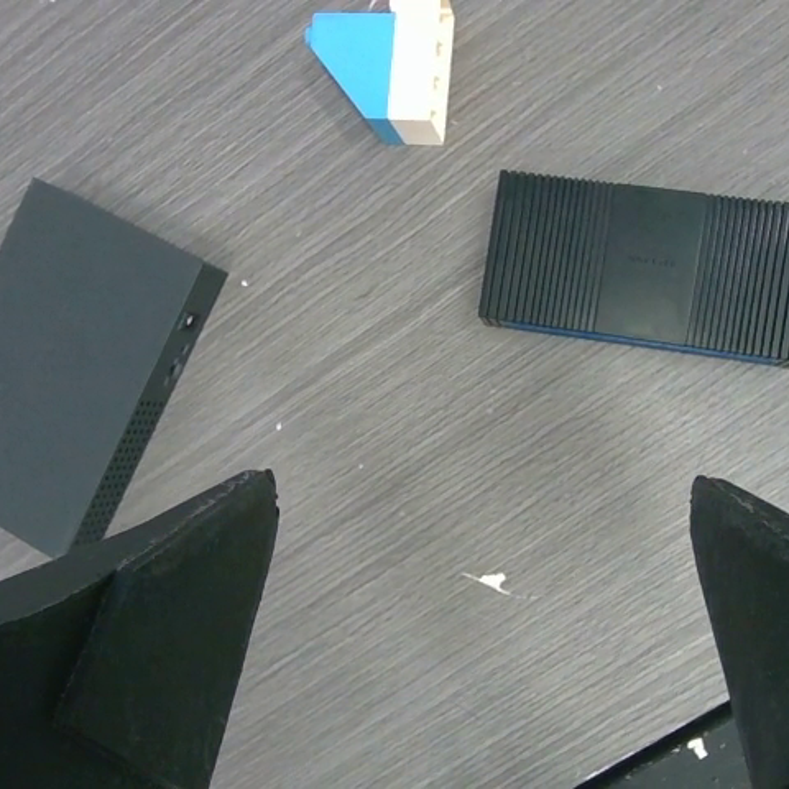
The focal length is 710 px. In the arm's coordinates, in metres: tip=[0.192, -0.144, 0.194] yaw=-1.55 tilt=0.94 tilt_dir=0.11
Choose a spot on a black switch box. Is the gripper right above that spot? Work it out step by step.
Black switch box: at (99, 296)
Spot straight below the gripper: (534, 461)
Offset right in the picture ≈ -0.202 m
Offset up in the picture ≈ 0.076 m
Picture right, in the arm's axes = (cos(yaw), sin(yaw)) = (cos(-1.55), sin(-1.55)) = (0.021, -1.000)
Picture up, in the arm's axes = (-sin(yaw), cos(yaw)) = (1.000, 0.021)
Move = offset right × picture right + offset up × picture up = -0.202 × (0.021, -1.000) + 0.076 × (1.000, 0.021) = (0.072, 0.204) m
Target = tip + move = (0.192, -0.144) + (0.072, 0.204) = (0.264, 0.060) m
Length of the move = √(0.072² + 0.204²) = 0.216 m
Lined up (within 0.02 m)? 0.216 ≥ 0.02, so no
